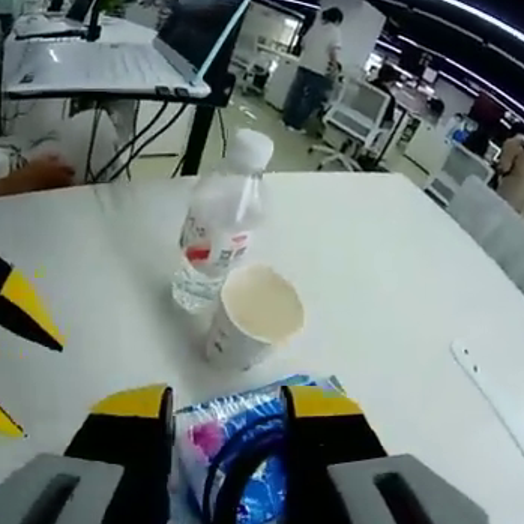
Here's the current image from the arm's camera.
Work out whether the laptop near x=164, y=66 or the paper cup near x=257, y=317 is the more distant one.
The laptop is the more distant one.
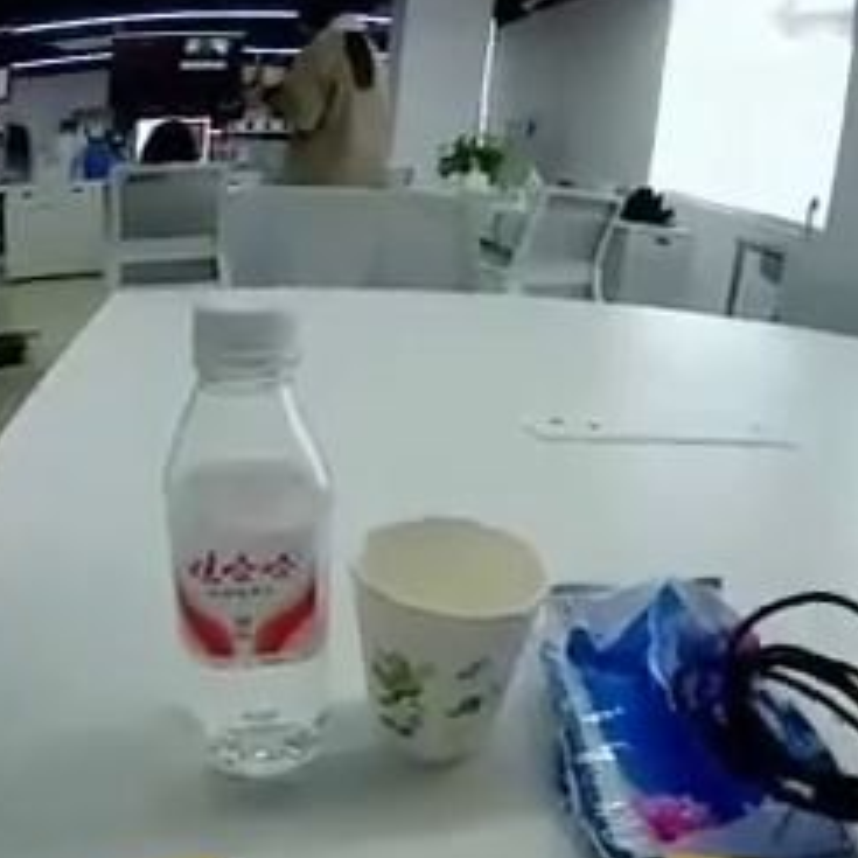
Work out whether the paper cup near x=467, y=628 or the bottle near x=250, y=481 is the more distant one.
The paper cup is the more distant one.
